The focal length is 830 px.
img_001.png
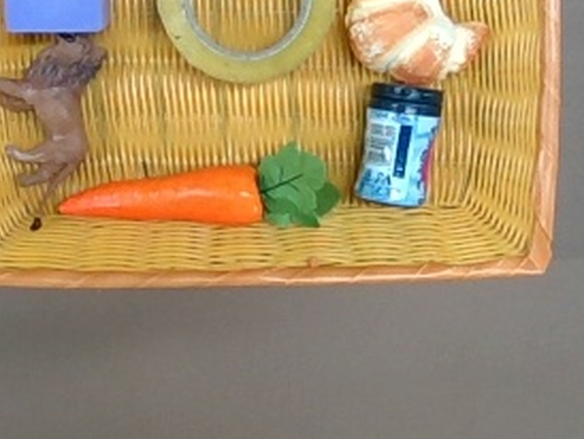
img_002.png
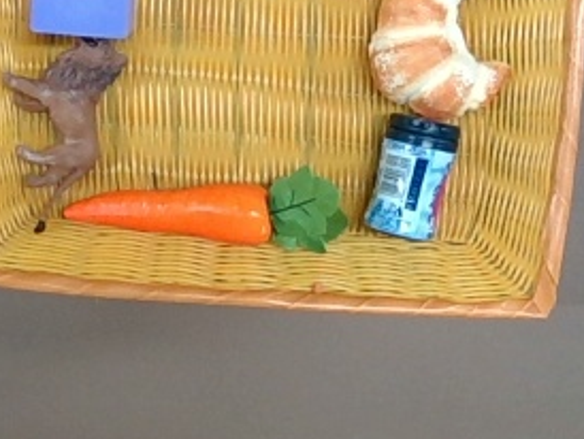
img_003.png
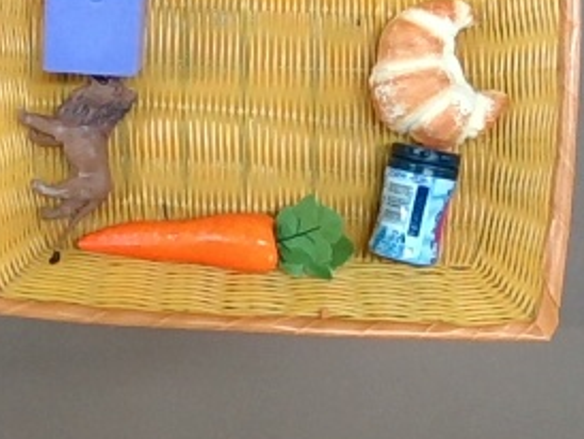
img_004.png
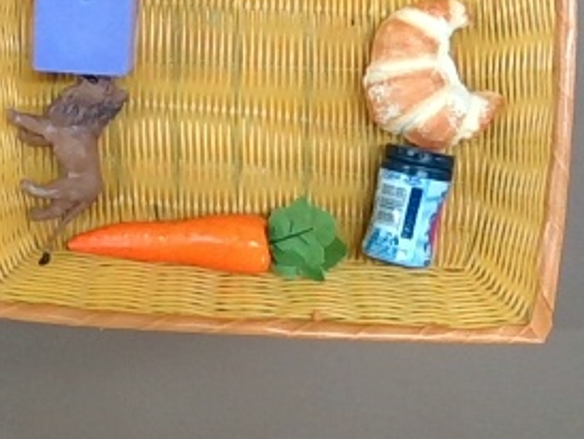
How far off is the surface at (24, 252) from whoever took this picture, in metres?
About 0.565 m.
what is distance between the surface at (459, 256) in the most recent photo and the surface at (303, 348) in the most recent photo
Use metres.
roughly 0.130 m
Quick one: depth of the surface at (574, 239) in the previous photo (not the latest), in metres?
It's about 0.609 m away.
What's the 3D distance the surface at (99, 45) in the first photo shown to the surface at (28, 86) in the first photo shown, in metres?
Looks like 0.057 m.
